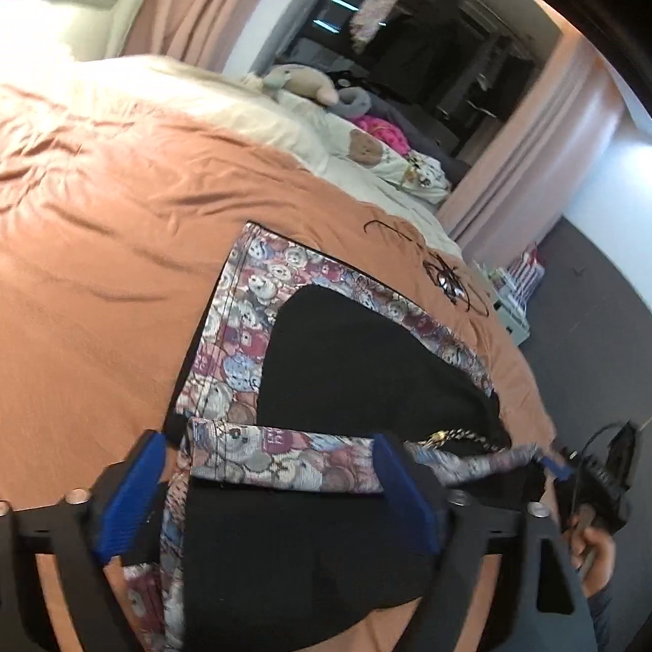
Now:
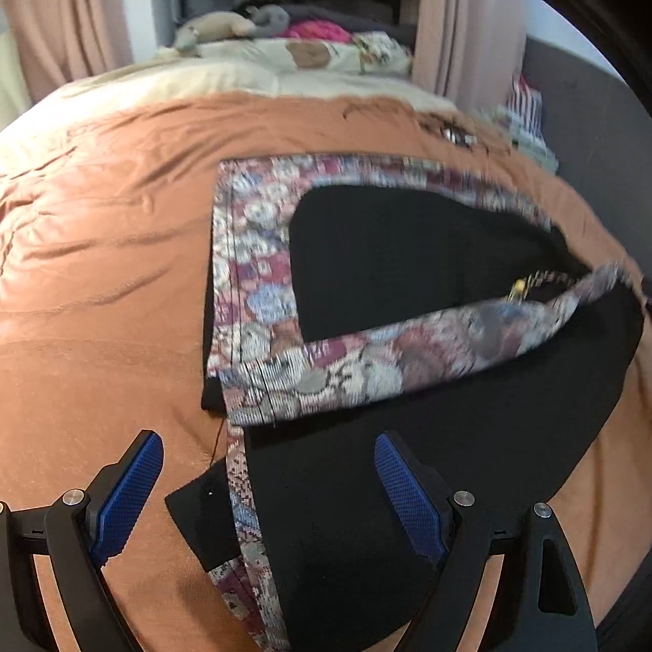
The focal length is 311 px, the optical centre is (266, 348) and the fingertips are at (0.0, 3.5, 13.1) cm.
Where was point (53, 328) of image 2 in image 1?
[46, 292]
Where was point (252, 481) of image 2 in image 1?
[186, 509]
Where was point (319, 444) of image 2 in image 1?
[246, 500]
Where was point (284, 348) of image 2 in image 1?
[241, 417]
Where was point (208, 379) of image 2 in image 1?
[173, 414]
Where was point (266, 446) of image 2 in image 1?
[205, 488]
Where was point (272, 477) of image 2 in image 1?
[203, 513]
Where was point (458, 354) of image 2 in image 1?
[370, 477]
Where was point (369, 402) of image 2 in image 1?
[293, 489]
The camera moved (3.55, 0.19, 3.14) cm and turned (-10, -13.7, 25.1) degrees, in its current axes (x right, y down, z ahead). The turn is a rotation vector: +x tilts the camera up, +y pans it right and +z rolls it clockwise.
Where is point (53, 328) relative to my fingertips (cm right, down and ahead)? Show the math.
Match in image 1: (46, 292)
Lens distortion: significant, but it mostly cancels in the depth
Without the rotation = (46, 292) rotated by (10, 13.7, -25.1) degrees = (125, 321)
Parallax in x = 125 - 53 = 72 px
Pixels from centre = 125 - 266 = -141 px
Depth = (focal length * move right - pixels from centre * move ahead) / parallax = (311 * 3.55 - (-141) * 3.14) / 72 = (1104.05 - (-442.74)) / 72 = 1546.79 / 72 = 21.5 cm
Right of the camera ≈ -17.7 cm
Down from the camera ≈ -1.6 cm
Offset = (right, down, depth) - fingertips = (-17.7, -1.6, 21.5) - (0.0, 3.5, 13.1) = (-17.7, -5.1, 8.4) cm
Between the fingers? no
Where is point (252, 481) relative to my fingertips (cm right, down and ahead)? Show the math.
Match in image 1: (186, 509)
Lens distortion: significant, but it mostly cancels in the depth
Without the rotation = (186, 509) rotated by (10, 13.7, -25.1) degrees = (321, 447)
Parallax in x = 321 - 252 = 69 px
Pixels from centre = 321 - 266 = 55 px
Depth = (focal length * move right - pixels from centre * move ahead) / parallax = (311 * 3.55 - 55 * 3.14) / 69 = (1104.05 - 172.7) / 69 = 931.35 / 69 = 13.5 cm
Right of the camera ≈ -0.6 cm
Down from the camera ≈ 6.1 cm
Offset = (right, down, depth) - fingertips = (-0.6, 6.1, 13.5) - (0.0, 3.5, 13.1) = (-0.6, 2.6, 0.4) cm
Between the fingers? no
